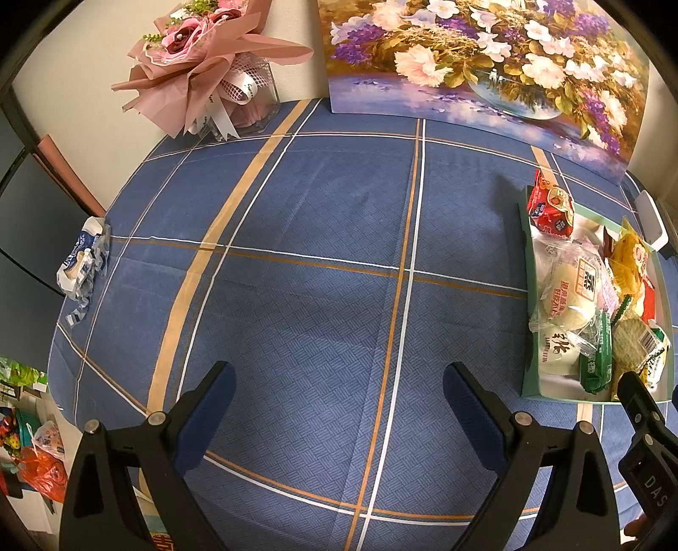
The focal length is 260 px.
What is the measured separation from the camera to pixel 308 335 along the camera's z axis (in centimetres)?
22.2

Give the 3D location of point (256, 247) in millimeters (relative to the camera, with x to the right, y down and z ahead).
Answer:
(-89, -48, 272)

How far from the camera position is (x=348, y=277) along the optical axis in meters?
0.240

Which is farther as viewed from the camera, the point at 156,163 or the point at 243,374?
the point at 156,163

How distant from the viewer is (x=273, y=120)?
1.326 feet

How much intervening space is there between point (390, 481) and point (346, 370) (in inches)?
3.97

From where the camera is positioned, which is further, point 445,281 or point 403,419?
point 445,281

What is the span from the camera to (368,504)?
153 millimetres

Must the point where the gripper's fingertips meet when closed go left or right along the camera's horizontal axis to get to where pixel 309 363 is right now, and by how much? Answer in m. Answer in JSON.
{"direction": "left", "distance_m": 0.023}

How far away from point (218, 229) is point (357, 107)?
0.994ft

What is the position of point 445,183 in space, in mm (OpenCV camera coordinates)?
(130, -129, 275)

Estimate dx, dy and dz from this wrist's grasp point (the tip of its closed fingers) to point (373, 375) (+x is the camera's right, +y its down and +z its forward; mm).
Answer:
(29, 33, 69)

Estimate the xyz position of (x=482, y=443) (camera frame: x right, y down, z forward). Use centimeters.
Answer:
(5.0, 5.3, 6.9)

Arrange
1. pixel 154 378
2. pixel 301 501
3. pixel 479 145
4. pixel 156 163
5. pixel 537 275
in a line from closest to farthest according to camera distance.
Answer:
pixel 301 501
pixel 537 275
pixel 154 378
pixel 479 145
pixel 156 163

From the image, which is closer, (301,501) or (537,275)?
(301,501)

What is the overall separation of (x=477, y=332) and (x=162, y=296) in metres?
0.341

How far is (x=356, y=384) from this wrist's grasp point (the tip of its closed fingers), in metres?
0.080

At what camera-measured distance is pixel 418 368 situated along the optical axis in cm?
19.6

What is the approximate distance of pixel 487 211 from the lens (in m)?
0.251

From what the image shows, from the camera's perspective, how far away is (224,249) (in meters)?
0.278

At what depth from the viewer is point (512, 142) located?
0.993 feet

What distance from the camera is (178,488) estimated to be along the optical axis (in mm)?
40

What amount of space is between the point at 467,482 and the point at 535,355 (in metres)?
0.116

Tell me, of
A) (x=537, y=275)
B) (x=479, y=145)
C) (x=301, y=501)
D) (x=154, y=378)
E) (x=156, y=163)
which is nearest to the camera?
(x=301, y=501)

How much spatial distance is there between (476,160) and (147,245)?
1.606ft

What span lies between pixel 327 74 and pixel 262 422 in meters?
0.486

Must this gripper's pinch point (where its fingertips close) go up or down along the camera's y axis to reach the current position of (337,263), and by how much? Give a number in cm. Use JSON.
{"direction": "up", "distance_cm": 6.1}
